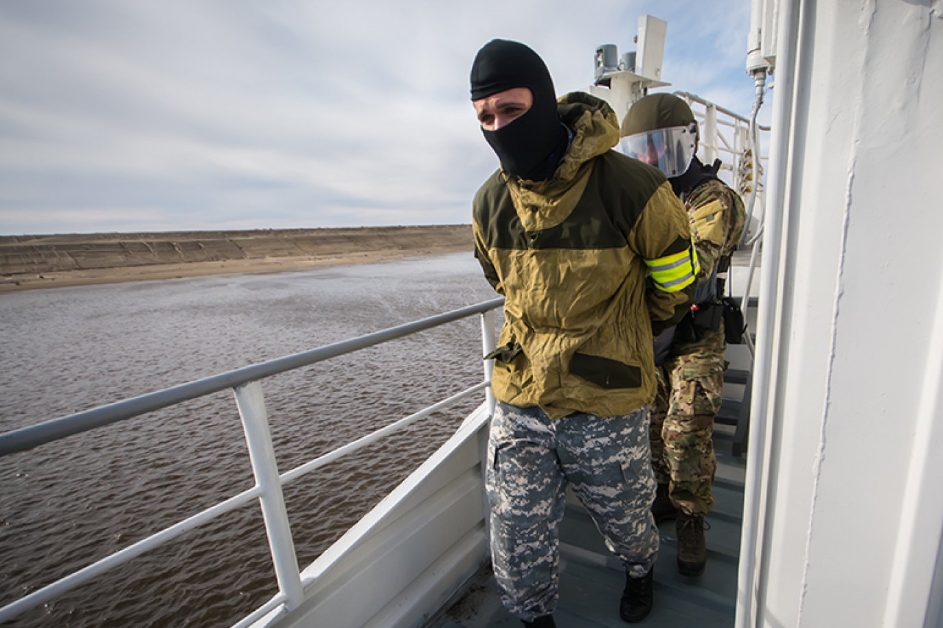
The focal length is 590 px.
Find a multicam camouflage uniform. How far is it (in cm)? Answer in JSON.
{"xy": [695, 367], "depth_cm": 207.5}
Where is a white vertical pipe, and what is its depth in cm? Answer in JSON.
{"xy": [269, 492], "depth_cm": 152.7}
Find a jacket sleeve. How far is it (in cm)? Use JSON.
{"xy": [666, 257], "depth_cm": 151.9}
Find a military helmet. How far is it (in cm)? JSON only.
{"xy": [661, 134], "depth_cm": 200.7}
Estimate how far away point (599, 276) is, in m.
1.458
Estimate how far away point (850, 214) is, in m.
1.036
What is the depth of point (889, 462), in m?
1.086
